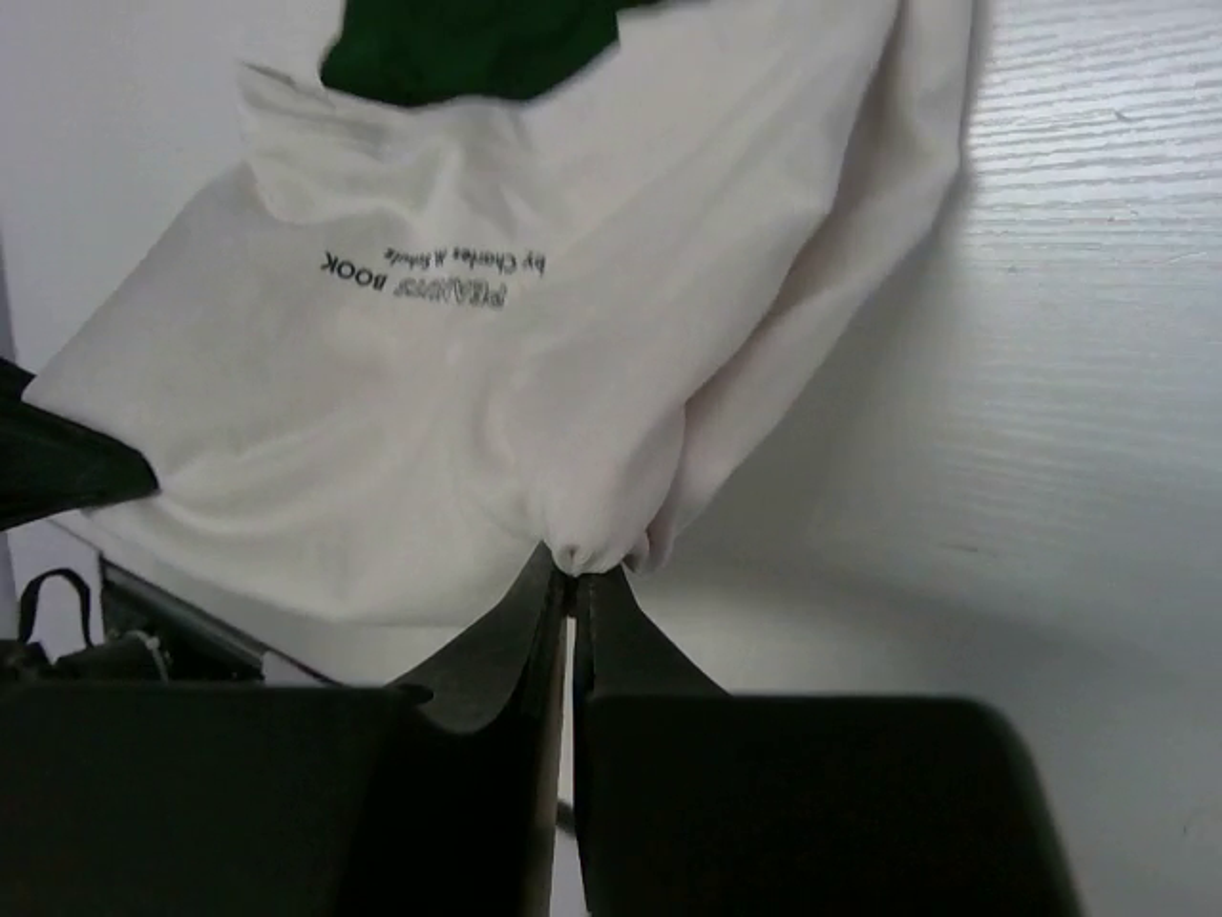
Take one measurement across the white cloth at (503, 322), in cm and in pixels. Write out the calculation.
Physical size ~ 24.7 cm
Opposite edges: (27, 395), (893, 264)
Size in the image = sqrt((893 - 27)**2 + (395 - 264)**2) = 876 px
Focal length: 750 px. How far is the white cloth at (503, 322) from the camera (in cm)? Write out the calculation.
Depth = focal length * physical size / size in the image = 750 * 24.7 / 876 = 21.1 cm
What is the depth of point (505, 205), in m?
0.243
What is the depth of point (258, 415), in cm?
22.3
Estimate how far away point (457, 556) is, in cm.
17.9
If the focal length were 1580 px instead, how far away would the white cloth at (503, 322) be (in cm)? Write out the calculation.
Depth = focal length * physical size / size in the image = 1580 * 24.7 / 876 = 44.6 cm
